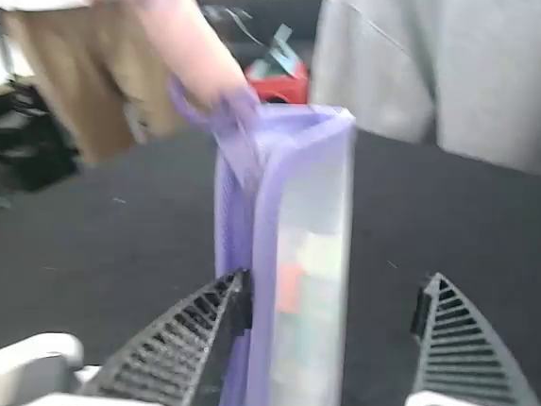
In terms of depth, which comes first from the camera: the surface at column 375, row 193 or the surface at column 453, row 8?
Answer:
The surface at column 375, row 193.
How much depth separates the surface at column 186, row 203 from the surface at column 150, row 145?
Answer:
Roughly 7.0 in.
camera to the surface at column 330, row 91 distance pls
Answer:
Roughly 30.6 in.
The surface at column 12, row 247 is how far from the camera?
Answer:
Roughly 22.1 in.
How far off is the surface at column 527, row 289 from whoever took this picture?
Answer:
Roughly 13.9 in.
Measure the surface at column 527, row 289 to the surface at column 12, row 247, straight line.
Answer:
Roughly 23.2 in.
